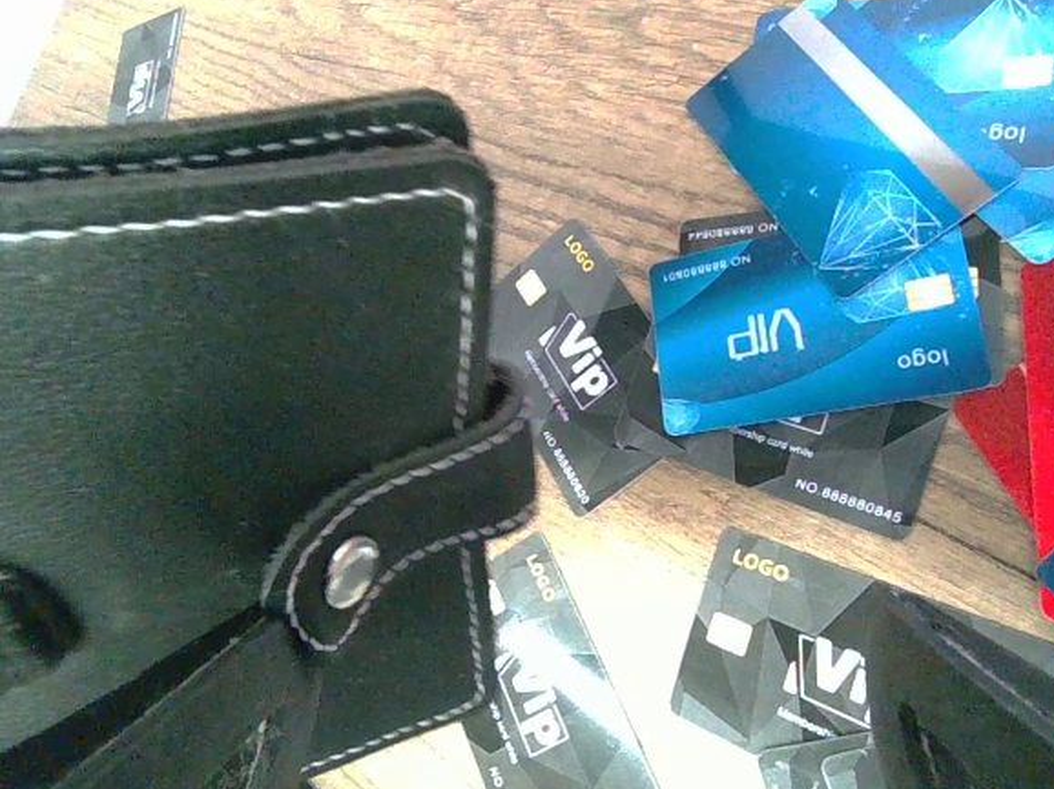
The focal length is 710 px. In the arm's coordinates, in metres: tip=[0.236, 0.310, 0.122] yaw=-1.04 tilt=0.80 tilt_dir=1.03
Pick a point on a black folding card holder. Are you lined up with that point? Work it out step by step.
Black folding card holder: pixel (265, 443)
Going straight down, the gripper lands at: (773, 598)
Error right in the image ~ -0.016 m
Error up in the image ~ 0.021 m
Image right, in the arm's axes = (cos(yaw), sin(yaw)) = (cos(-1.04), sin(-1.04)) = (0.506, -0.862)
Image up, in the arm's axes = (-sin(yaw), cos(yaw)) = (0.862, 0.506)
Move = error right * image right + error up * image up = -0.016 * (0.506, -0.862) + 0.021 * (0.862, 0.506) = (0.010, 0.024) m
New position = tip + move = (0.236, 0.310) + (0.010, 0.024) = (0.246, 0.334) m
Length of the move = sqrt(0.010**2 + 0.024**2) = 0.026 m
Lined up (within 0.02 m)? 0.026 >= 0.02, so no
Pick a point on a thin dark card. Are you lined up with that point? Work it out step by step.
Thin dark card: pixel (569, 325)
Going straight down, the gripper lands at: (773, 598)
Error right in the image ~ -0.060 m
Error up in the image ~ 0.084 m
Image right, in the arm's axes = (cos(yaw), sin(yaw)) = (cos(-1.04), sin(-1.04)) = (0.506, -0.862)
Image up, in the arm's axes = (-sin(yaw), cos(yaw)) = (0.862, 0.506)
Move = error right * image right + error up * image up = -0.060 * (0.506, -0.862) + 0.084 * (0.862, 0.506) = (0.042, 0.094) m
New position = tip + move = (0.236, 0.310) + (0.042, 0.094) = (0.278, 0.404) m
Length of the move = sqrt(0.042**2 + 0.094**2) = 0.103 m
Lined up (within 0.02 m)? 0.103 >= 0.02, so no
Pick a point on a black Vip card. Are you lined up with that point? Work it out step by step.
Black Vip card: pixel (553, 744)
Going straight down, the gripper lands at: (773, 598)
Error right in the image ~ -0.067 m
Error up in the image ~ -0.043 m
Image right, in the arm's axes = (cos(yaw), sin(yaw)) = (cos(-1.04), sin(-1.04)) = (0.506, -0.862)
Image up, in the arm's axes = (-sin(yaw), cos(yaw)) = (0.862, 0.506)
Move = error right * image right + error up * image up = -0.067 * (0.506, -0.862) + (-0.043) * (0.862, 0.506) = (-0.071, 0.036) m
New position = tip + move = (0.236, 0.310) + (-0.071, 0.036) = (0.165, 0.346) m
Length of the move = sqrt((-0.071)**2 + 0.036**2) = 0.080 m
Lined up (within 0.02 m)? 0.080 >= 0.02, so no
